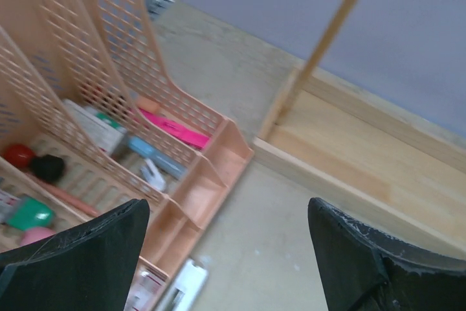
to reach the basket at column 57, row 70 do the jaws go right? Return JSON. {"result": false}
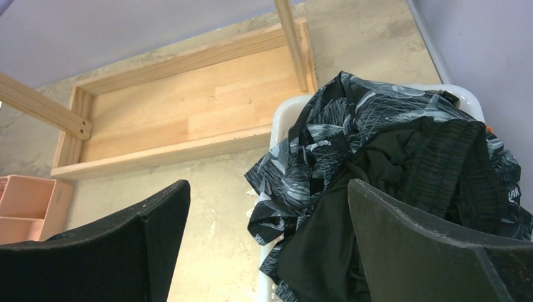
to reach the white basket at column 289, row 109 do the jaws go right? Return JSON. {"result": true}
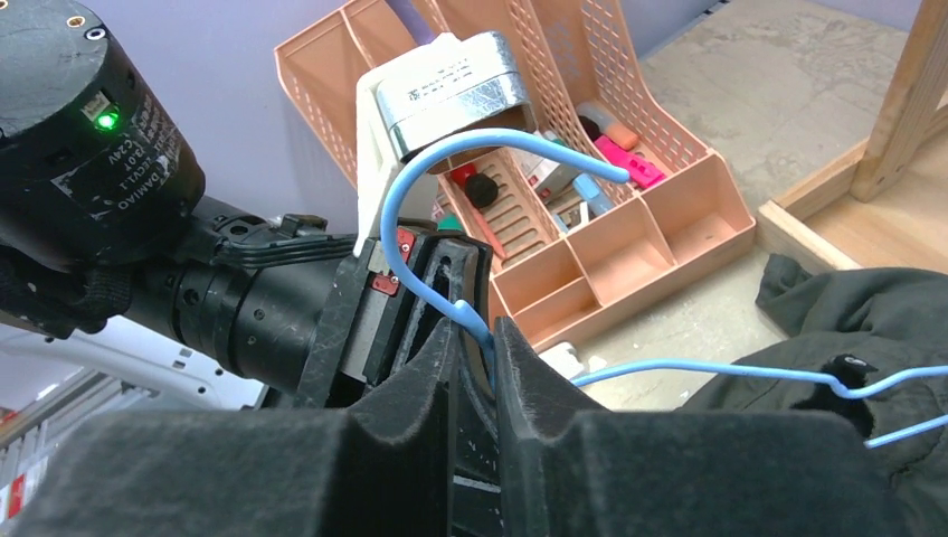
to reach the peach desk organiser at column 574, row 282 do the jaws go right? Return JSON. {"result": true}
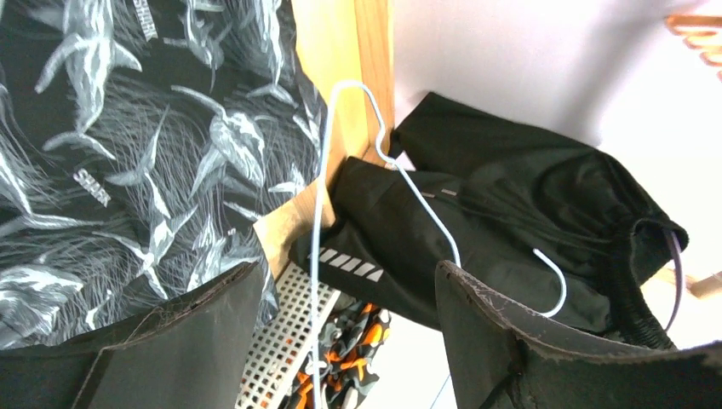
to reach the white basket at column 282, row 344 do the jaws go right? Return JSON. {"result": false}
